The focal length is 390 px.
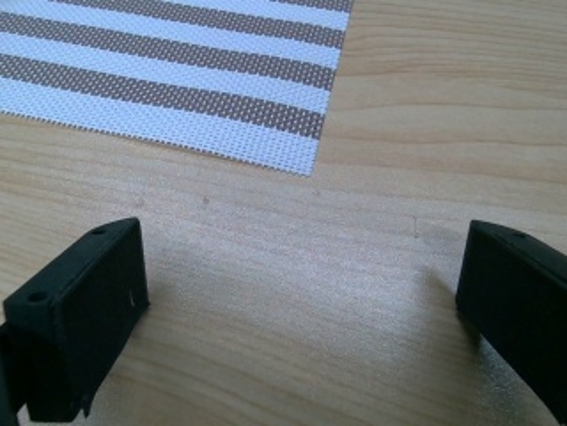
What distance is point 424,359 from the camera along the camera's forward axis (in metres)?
0.095

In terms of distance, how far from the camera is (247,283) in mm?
103

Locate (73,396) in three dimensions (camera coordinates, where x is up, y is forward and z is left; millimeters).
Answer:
(-29, 60, 34)

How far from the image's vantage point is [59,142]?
0.401 feet

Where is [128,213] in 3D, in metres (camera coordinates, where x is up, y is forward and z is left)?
(0.000, 0.111, 0.046)

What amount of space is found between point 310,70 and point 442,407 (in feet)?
0.371

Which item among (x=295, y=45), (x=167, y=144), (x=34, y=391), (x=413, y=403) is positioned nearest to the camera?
(x=34, y=391)

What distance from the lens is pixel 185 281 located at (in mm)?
102

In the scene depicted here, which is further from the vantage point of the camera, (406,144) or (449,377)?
(406,144)

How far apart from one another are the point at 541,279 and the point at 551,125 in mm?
91

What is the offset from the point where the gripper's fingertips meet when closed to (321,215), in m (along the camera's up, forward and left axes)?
(0.006, 0.001, -0.007)

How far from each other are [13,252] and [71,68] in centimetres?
7.3

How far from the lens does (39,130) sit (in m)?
0.125

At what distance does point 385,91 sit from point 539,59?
6.4 centimetres

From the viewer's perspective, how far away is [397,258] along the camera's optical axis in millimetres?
108

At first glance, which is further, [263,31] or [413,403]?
[263,31]

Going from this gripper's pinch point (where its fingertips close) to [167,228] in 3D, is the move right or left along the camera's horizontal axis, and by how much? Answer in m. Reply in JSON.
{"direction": "left", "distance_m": 0.038}

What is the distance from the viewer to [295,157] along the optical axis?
12.3 cm

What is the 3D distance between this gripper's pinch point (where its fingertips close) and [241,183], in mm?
24

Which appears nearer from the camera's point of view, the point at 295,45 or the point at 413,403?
the point at 413,403

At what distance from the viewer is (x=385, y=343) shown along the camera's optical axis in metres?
0.097

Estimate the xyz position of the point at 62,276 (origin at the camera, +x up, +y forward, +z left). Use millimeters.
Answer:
(-10, 61, 36)

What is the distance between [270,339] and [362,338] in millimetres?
23

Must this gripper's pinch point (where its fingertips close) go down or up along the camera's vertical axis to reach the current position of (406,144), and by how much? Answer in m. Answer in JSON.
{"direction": "up", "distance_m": 0.029}

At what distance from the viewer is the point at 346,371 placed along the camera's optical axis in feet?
0.306

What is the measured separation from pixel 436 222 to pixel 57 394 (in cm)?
10.0

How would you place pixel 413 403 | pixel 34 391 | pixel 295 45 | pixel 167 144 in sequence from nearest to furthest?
pixel 34 391 < pixel 413 403 < pixel 167 144 < pixel 295 45
